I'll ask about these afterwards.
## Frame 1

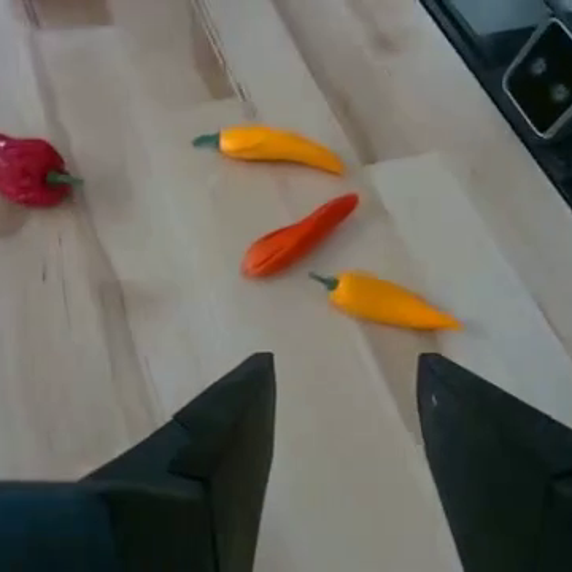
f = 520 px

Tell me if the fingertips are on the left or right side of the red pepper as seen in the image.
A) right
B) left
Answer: A
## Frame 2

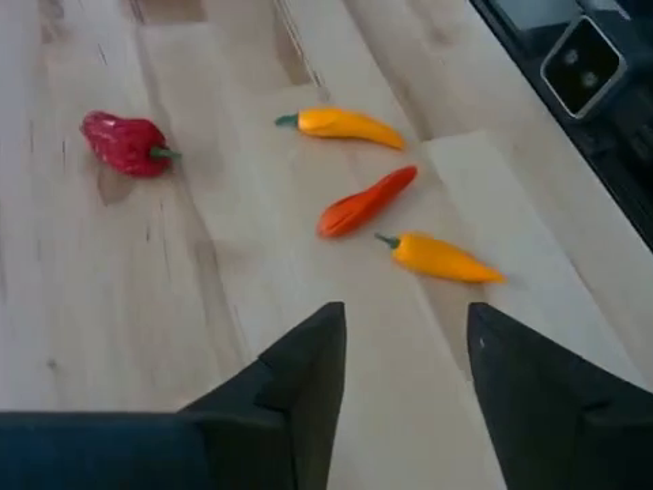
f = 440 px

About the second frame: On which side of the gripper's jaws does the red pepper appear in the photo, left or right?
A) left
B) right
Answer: A
